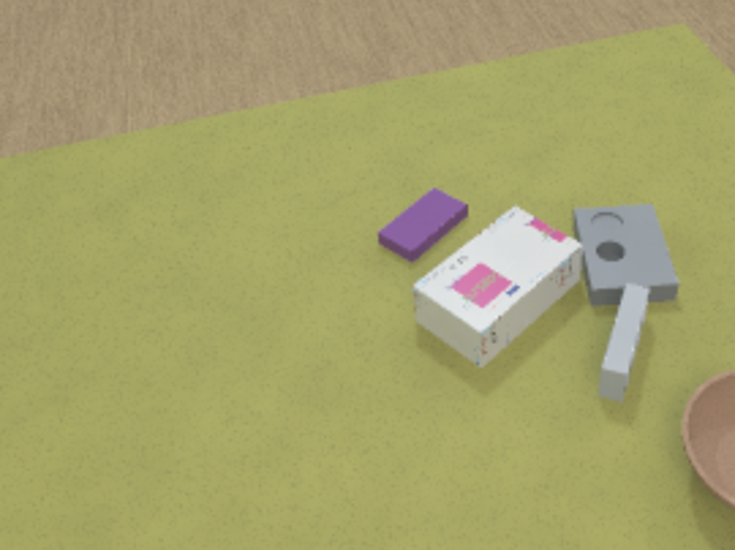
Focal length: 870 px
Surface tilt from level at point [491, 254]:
0 degrees
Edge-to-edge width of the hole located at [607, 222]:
1.3in
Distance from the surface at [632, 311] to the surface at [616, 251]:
4.3in
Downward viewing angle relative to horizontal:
46 degrees
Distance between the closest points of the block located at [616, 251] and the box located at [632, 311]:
0.3in
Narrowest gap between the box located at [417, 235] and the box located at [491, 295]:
2.3in
